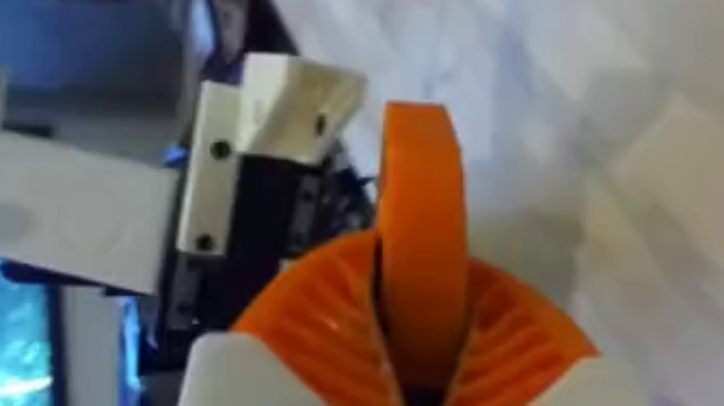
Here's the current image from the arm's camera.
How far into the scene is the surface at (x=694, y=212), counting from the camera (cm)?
32.4
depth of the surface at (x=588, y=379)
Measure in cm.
16.0
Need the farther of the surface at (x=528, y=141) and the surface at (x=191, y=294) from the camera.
surface at (x=528, y=141)
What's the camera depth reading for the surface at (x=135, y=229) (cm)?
36.0
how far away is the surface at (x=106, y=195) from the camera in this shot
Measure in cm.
36.1
